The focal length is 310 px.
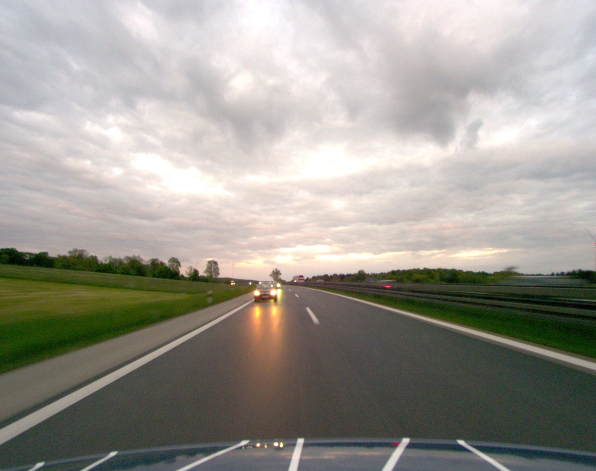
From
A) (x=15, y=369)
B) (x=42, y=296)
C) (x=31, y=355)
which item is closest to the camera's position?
(x=15, y=369)

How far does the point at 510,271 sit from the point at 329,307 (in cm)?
2690

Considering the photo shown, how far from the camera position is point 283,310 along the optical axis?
54.7ft

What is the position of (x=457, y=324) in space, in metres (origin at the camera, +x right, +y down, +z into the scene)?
(5.17, 2.90, 9.69)

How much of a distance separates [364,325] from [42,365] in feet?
28.8

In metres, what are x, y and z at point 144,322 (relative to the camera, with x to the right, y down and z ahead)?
(-5.89, 3.33, 11.64)

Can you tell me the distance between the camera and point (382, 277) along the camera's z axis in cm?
7311

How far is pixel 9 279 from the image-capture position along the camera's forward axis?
117ft

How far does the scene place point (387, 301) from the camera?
18953 millimetres

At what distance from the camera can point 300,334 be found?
9043 mm

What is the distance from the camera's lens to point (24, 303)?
18707 millimetres

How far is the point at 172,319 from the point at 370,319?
29.1 feet

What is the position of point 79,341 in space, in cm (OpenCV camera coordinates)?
(-588, 286, 814)

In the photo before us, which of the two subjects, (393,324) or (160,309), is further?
(160,309)

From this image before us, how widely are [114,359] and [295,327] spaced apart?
543 cm

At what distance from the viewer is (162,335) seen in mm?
9791

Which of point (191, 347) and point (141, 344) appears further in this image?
point (141, 344)

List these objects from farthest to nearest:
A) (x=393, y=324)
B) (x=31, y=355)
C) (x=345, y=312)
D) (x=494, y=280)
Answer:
(x=494, y=280)
(x=345, y=312)
(x=393, y=324)
(x=31, y=355)

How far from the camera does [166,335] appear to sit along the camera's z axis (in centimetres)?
976

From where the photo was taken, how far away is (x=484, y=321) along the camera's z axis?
9669 mm

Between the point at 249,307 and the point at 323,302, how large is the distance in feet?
16.6

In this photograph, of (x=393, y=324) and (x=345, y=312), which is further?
(x=345, y=312)

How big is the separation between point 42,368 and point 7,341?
2.42m
